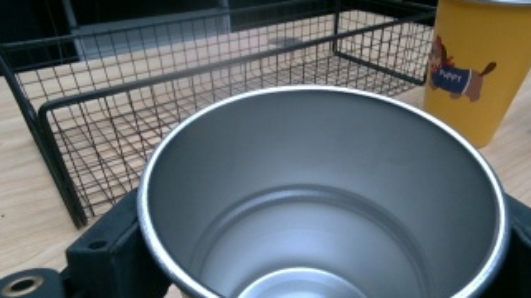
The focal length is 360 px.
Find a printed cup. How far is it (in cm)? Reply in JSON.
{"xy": [480, 62], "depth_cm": 24.8}
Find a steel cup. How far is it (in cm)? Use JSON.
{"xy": [323, 245], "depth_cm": 12.9}
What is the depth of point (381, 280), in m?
0.114
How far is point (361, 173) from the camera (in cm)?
10.3
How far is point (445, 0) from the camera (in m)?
0.247
